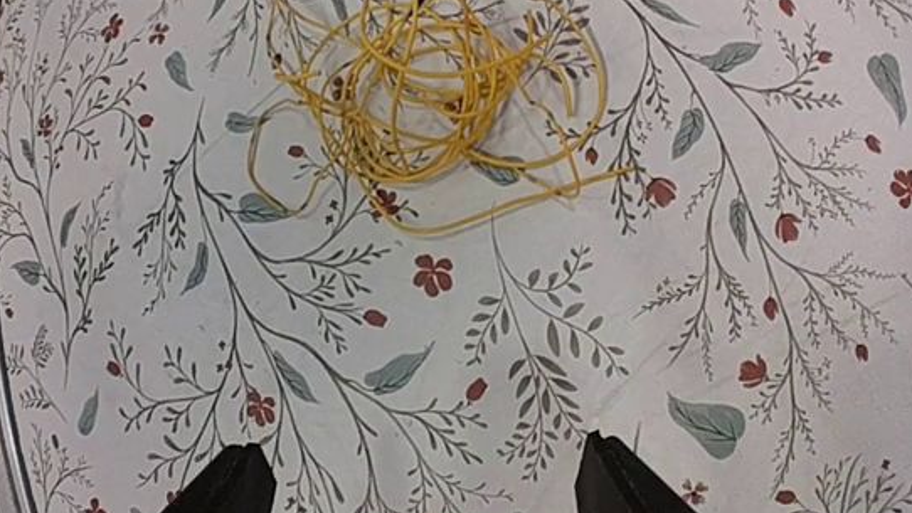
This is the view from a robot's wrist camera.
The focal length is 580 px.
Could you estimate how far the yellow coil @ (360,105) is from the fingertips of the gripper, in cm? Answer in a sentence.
The yellow coil @ (360,105) lies roughly 18.1 cm from the fingertips.
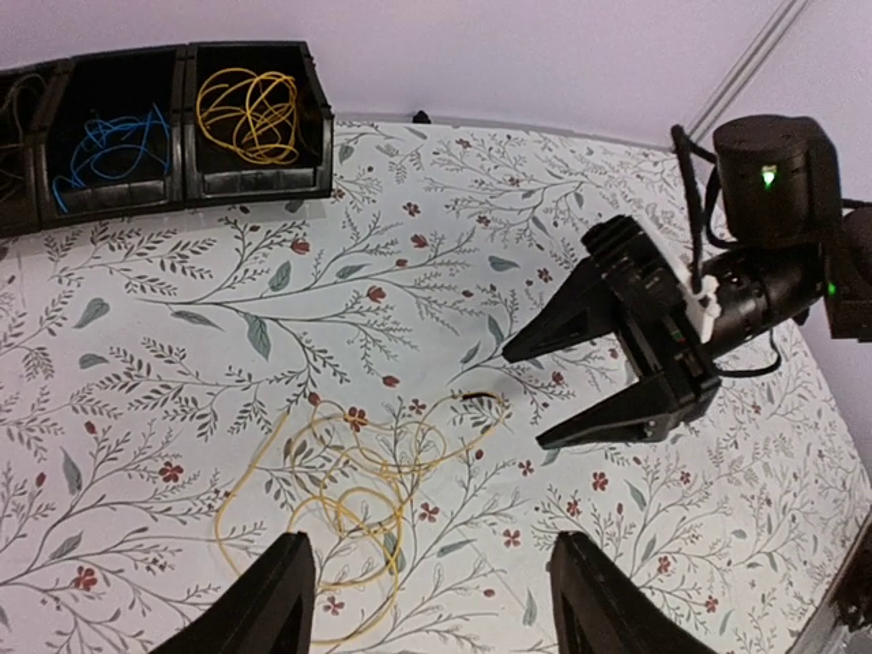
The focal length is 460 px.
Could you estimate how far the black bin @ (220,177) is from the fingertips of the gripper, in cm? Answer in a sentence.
The black bin @ (220,177) lies roughly 32.5 cm from the fingertips.
